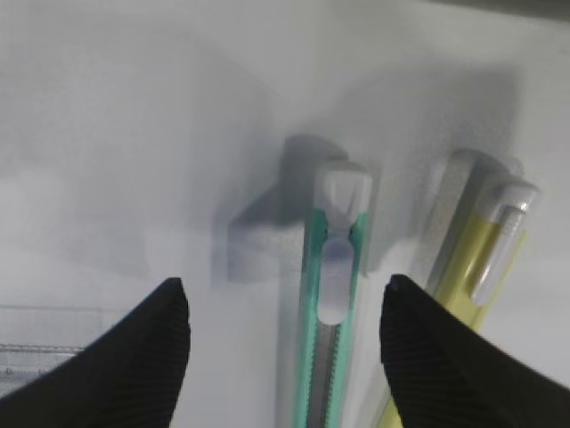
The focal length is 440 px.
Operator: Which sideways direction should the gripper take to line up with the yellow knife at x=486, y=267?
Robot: right
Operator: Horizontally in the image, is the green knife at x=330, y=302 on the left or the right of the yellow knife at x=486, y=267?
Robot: left
